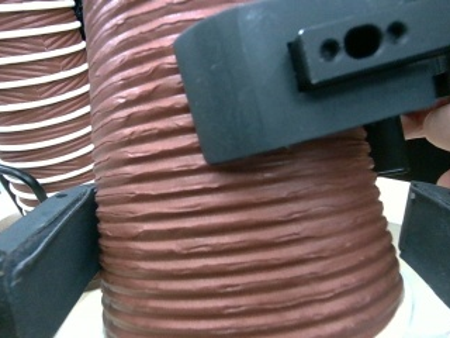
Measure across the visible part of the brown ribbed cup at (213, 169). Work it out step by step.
Real size ≈ 7.0 cm
Endpoints: (96, 176), (368, 160)
Apparent size = sqrt((368 - 96)^2 + (176 - 160)^2) = 272 px
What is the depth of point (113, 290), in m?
0.07
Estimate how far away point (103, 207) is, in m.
0.07
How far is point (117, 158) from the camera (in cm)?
6.9
